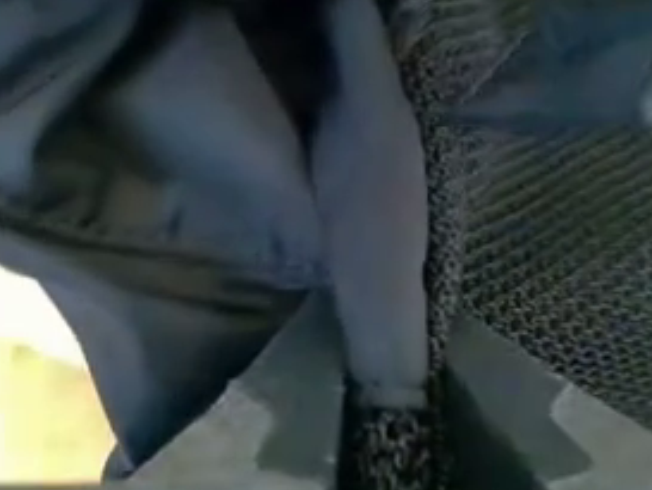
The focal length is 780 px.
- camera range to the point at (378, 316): 8.4 cm
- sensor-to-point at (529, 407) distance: 7.2 cm
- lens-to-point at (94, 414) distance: 16.0 cm
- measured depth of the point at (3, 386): 15.3 cm
